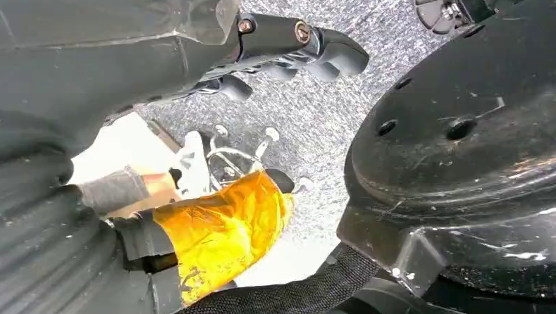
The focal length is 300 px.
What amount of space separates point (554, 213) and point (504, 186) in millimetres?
13

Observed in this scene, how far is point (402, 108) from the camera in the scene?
15.9cm

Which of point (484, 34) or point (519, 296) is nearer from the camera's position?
point (519, 296)

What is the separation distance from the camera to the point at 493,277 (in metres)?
0.107

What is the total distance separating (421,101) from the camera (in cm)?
14.9

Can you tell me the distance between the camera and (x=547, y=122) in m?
0.086

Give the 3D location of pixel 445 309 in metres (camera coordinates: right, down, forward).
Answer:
(0.072, 0.065, 0.124)

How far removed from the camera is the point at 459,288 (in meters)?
0.123

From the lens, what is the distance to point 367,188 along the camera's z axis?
13.8 centimetres

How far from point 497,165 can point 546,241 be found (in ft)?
0.081

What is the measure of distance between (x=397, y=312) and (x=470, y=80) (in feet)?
0.366

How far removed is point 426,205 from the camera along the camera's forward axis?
105mm

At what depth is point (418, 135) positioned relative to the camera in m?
0.127

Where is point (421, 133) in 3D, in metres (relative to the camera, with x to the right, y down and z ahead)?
(0.061, -0.010, 0.126)

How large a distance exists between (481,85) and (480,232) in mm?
66

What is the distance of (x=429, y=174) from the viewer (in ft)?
0.353

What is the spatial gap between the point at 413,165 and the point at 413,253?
0.112 feet

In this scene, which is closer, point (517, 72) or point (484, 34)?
point (517, 72)

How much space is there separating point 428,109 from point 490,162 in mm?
53

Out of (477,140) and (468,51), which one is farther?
(468,51)

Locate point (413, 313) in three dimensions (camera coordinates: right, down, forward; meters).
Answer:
(0.062, 0.072, 0.134)
